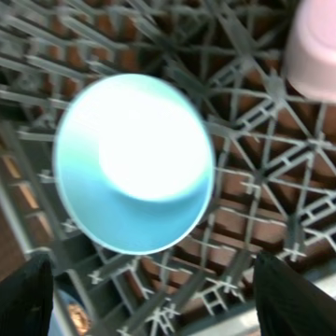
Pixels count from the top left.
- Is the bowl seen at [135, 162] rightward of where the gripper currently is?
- No.
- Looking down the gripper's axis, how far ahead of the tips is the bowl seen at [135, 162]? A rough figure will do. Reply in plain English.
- The remaining forward travel before the fingers are even with the bowl seen at [135, 162] is 0.14 metres.
